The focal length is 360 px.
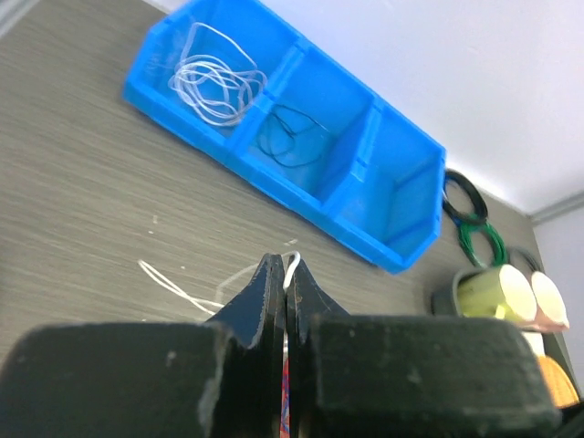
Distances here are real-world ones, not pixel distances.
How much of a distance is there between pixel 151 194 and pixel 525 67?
0.666 m

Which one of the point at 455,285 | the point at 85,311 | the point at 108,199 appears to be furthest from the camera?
the point at 455,285

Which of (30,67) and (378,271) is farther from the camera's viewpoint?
(378,271)

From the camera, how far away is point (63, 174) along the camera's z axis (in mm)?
397

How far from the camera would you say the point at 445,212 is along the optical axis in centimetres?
74.1

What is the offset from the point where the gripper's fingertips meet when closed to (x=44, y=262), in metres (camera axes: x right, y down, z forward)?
(-0.244, 0.023, 0.203)

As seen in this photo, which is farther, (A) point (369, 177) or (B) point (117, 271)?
(A) point (369, 177)

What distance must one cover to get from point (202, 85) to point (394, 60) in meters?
0.352

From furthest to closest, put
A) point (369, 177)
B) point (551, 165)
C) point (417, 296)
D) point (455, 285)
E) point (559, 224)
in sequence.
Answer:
point (559, 224), point (551, 165), point (369, 177), point (417, 296), point (455, 285)

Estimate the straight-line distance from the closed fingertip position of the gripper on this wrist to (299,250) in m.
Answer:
0.366

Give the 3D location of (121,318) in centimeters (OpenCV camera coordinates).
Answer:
(-17.5, 10.0, 36.5)

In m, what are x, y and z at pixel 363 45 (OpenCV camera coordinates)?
(0.126, -0.313, 0.634)

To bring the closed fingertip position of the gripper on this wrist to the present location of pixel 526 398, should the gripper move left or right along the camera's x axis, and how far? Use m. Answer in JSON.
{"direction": "right", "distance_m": 0.023}

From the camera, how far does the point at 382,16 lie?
591 mm

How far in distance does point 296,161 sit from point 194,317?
29.5 cm

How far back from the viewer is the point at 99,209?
0.401 m

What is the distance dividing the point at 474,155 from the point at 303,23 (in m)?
0.485

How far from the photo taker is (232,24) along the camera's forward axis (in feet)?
1.851

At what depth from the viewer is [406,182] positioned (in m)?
0.659

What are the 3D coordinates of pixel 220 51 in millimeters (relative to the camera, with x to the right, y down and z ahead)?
(-122, -286, 600)

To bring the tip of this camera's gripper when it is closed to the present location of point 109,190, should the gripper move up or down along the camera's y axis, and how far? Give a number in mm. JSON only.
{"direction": "up", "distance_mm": 54}

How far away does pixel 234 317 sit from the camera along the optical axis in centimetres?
8.4

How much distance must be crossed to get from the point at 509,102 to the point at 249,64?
1.662ft

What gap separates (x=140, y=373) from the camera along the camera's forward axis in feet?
0.102

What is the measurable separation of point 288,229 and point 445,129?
464mm

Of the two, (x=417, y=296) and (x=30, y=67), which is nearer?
(x=30, y=67)

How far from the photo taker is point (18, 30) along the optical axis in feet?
1.461
